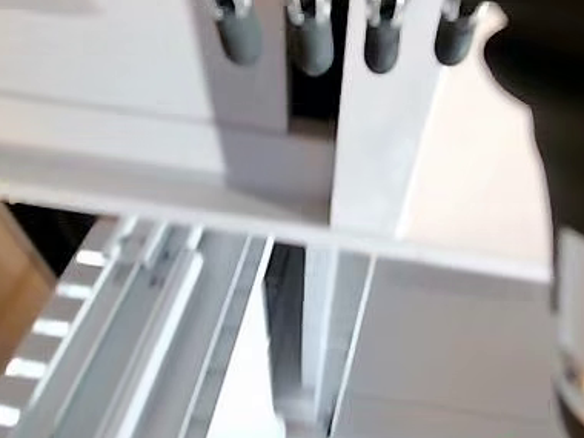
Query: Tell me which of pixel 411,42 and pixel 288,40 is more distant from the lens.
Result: Pixel 288,40
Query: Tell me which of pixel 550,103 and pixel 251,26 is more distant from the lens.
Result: Pixel 251,26
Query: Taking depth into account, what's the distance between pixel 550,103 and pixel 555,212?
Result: 0.8 inches
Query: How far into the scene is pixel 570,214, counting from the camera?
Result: 2.7 inches
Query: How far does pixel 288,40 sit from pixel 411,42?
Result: 2.9 inches
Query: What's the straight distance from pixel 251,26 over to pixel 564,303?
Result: 4.4 inches
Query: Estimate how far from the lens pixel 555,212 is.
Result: 2.9 inches
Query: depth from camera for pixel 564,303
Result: 3.1 inches
